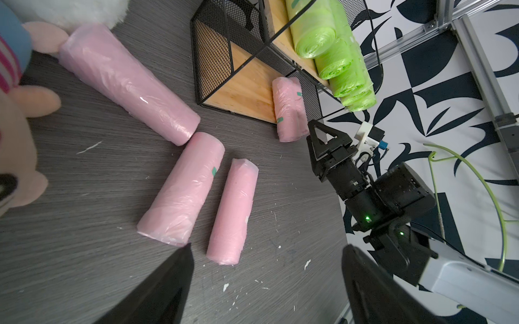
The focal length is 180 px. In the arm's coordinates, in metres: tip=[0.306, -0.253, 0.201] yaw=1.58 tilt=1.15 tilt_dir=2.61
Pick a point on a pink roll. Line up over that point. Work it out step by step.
Pink roll: at (94, 55)
Where the gripper would land: (143, 251)
Offset right in the image ≈ -0.098 m
Offset up in the image ≈ 0.160 m
Image right, in the arm's axes = (cos(yaw), sin(yaw)) = (cos(1.58), sin(1.58)) = (-0.009, 1.000)
Image up, in the arm's axes = (-sin(yaw), cos(yaw)) = (-1.000, -0.009)
Move = offset right × image right + offset up × image up = -0.098 × (-0.009, 1.000) + 0.160 × (-1.000, -0.009) = (-0.159, -0.099) m
Goal = tip + move = (0.306, -0.253) + (-0.159, -0.099) = (0.147, -0.352) m
Distance to move = √((-0.159)² + (-0.099)²) = 0.187 m
Lined up already (within 0.02 m)? 0.187 ≥ 0.02, so no
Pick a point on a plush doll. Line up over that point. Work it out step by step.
Plush doll: at (51, 36)
Where the gripper would land: (143, 251)
Offset right in the image ≈ -0.126 m
Offset up in the image ≈ 0.159 m
Image right, in the arm's axes = (cos(yaw), sin(yaw)) = (cos(1.58), sin(1.58)) = (-0.009, 1.000)
Image up, in the arm's axes = (-sin(yaw), cos(yaw)) = (-1.000, -0.009)
Move = offset right × image right + offset up × image up = -0.126 × (-0.009, 1.000) + 0.159 × (-1.000, -0.009) = (-0.158, -0.127) m
Goal = tip + move = (0.306, -0.253) + (-0.158, -0.127) = (0.148, -0.380) m
Distance to move = √((-0.158)² + (-0.127)²) = 0.203 m
Lined up already (within 0.02 m)? 0.203 ≥ 0.02, so no
